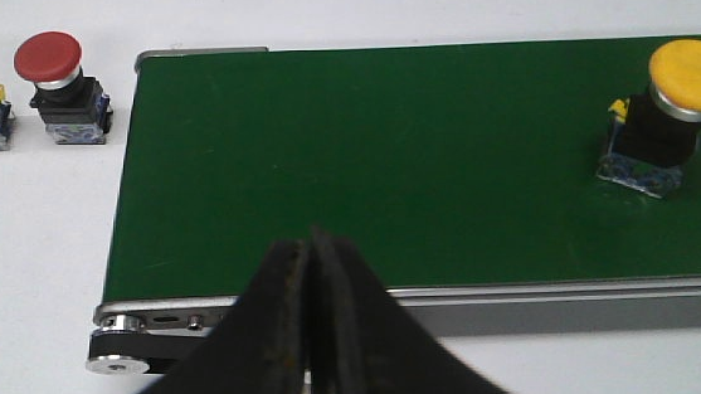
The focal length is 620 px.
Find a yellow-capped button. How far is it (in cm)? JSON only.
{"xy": [677, 67], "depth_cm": 27.8}
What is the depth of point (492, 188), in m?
0.314
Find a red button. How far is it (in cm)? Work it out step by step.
Position in the image: (48, 57)
Edge pixels: (14, 57), (79, 57)
Size in pixels = 79 - 14 = 65 px
True size ≈ 3.7 cm
Distance from the camera = focal length · true size / size in pixels = 620 · 3.7 / 65 = 35.3 cm
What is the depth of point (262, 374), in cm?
7.1
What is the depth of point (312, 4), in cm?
48.9
